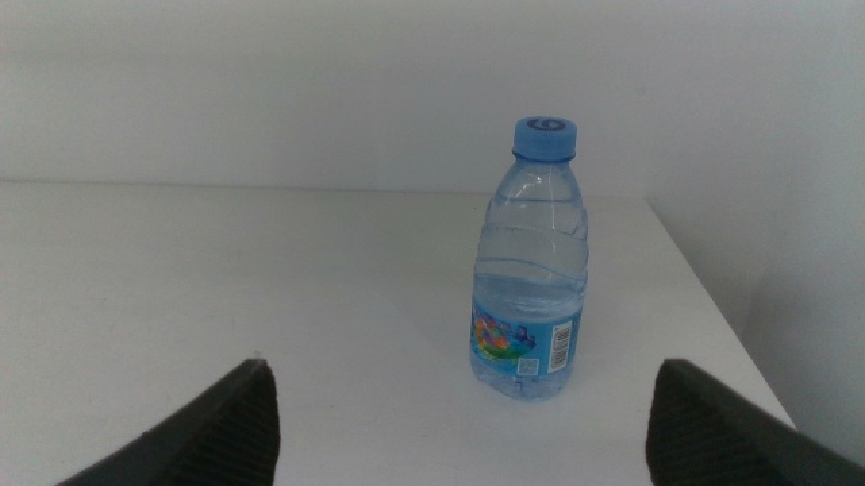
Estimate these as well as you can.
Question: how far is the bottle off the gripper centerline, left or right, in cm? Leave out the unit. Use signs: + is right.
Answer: 4.6

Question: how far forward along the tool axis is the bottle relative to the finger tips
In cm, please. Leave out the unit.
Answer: 20.5

